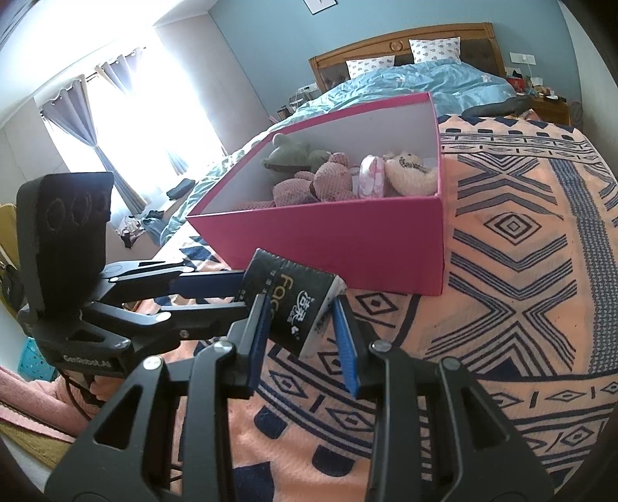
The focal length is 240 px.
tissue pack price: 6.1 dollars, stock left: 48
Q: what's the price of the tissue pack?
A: 6.1 dollars
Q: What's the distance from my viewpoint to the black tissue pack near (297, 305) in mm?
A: Approx. 121 mm.
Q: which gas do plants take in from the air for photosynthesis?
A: carbon dioxide
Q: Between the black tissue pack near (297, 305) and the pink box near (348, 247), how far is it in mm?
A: Approx. 78 mm.
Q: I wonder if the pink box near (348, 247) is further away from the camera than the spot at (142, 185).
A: No.
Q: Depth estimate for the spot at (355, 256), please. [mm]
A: Approx. 186 mm.
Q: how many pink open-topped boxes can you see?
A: there is one pink box.
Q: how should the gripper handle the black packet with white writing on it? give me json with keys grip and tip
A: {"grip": "gentle", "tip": "hold it lightly by the sides so the soft pack doesn't get crushed"}
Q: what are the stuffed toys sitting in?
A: the pink box
